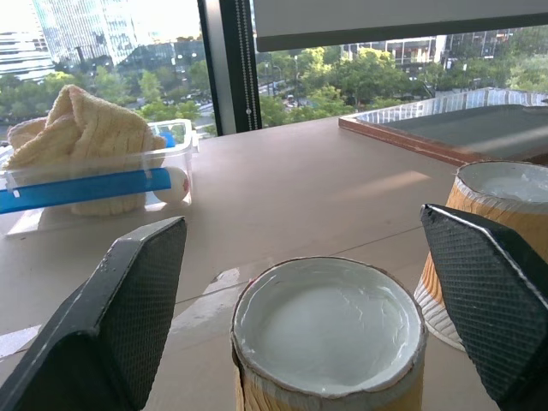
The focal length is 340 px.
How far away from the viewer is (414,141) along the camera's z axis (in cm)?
46.5

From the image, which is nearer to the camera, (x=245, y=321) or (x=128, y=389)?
(x=128, y=389)

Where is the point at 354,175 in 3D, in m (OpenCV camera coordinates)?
(0.097, -0.038, 0.409)

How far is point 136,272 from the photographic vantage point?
0.068m

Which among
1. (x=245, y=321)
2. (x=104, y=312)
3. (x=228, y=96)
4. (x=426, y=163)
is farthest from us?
(x=228, y=96)

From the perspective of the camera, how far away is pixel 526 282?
0.201ft

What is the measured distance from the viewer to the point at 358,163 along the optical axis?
0.440m

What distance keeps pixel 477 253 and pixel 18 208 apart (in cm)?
35.3

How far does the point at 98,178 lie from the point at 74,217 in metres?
0.079

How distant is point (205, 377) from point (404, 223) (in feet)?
0.688

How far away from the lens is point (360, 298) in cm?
10.5

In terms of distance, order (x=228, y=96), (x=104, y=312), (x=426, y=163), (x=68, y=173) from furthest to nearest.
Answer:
(x=228, y=96) → (x=426, y=163) → (x=68, y=173) → (x=104, y=312)

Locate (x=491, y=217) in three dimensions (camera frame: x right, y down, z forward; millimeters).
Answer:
(103, 5, 159)

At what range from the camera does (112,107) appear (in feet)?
1.078

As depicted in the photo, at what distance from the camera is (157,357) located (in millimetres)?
76

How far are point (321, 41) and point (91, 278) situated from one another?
856 mm

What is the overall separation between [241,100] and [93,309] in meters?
0.794

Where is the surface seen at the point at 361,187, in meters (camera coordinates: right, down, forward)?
(0.097, -0.020, 0.374)

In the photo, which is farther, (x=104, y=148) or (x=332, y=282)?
(x=104, y=148)

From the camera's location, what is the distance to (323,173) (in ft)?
1.378

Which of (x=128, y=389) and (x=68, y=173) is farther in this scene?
(x=68, y=173)

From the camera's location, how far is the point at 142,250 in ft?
0.236

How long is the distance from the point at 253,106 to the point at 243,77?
0.069 m
